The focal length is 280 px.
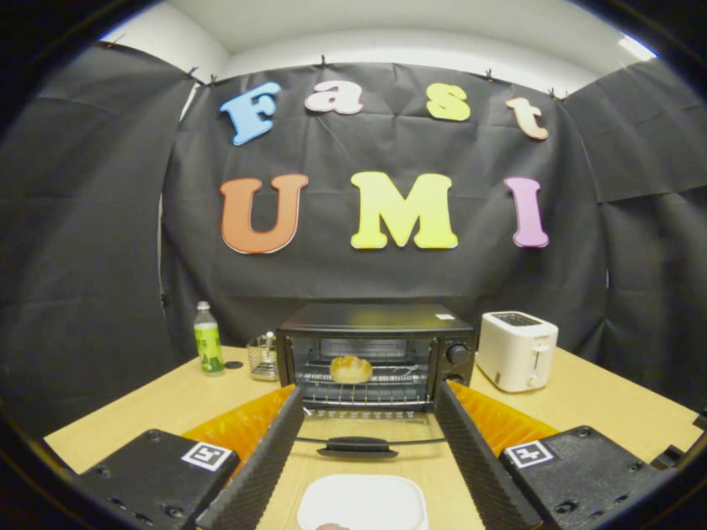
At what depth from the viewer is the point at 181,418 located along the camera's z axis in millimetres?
349

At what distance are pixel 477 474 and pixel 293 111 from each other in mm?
1191

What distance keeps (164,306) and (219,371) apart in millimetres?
481

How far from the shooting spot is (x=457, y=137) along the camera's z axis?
905mm

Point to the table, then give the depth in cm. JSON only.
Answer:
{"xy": [162, 406], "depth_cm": 37.2}

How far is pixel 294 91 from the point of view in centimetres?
92.7

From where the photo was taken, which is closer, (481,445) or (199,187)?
(481,445)

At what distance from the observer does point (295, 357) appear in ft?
1.436

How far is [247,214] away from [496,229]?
2.710ft

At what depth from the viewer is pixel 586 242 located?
0.819 meters

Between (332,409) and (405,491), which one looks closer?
(405,491)

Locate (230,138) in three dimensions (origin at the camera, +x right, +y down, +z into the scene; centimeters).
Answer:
(-48.6, -57.9, 89.6)

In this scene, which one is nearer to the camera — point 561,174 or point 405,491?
point 405,491

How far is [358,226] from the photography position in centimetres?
85.6

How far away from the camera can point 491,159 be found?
2.899ft

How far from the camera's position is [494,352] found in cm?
50.9

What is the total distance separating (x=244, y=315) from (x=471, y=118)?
3.993 feet

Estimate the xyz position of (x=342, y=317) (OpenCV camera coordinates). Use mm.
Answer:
(-21, 110, 495)
